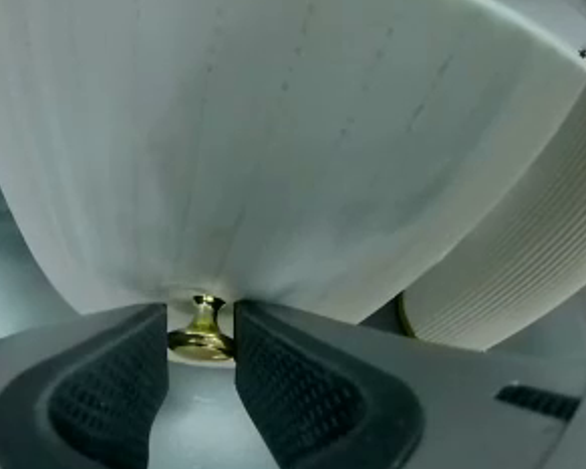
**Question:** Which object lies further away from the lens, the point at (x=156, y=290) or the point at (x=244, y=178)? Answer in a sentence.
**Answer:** When the point at (x=156, y=290) and the point at (x=244, y=178) are compared by camera distance, the farther is the point at (x=156, y=290).

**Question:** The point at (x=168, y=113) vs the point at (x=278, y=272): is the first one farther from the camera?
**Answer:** No.

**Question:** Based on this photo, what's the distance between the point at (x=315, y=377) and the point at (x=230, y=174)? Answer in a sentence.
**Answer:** distance from the point at (x=315, y=377) to the point at (x=230, y=174) is roughly 6.2 centimetres

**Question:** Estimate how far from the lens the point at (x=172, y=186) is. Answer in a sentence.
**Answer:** The distance between the camera and the point at (x=172, y=186) comes out to 8.9 centimetres.

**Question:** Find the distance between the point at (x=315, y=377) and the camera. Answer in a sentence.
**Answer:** The z-distance from the camera to the point at (x=315, y=377) is 8.6 centimetres.

